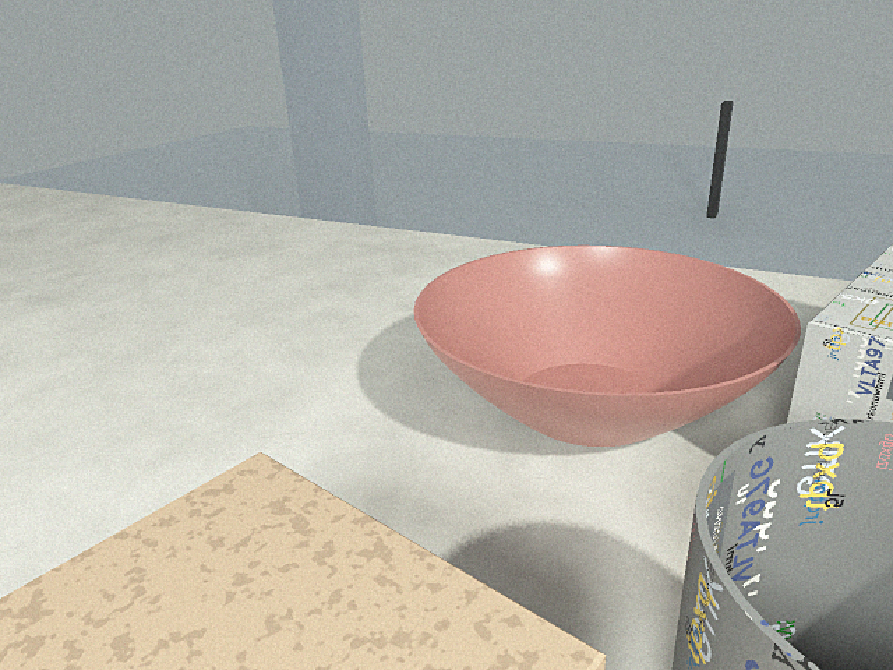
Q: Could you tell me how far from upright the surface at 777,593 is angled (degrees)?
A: 1°
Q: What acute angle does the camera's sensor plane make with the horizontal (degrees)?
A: 65°
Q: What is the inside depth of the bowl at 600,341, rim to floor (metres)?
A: 0.05 m
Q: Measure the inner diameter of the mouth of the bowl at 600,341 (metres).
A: 0.17 m
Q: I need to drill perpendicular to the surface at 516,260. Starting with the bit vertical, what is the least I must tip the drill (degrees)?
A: 64°
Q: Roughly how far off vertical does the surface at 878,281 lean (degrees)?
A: 90°
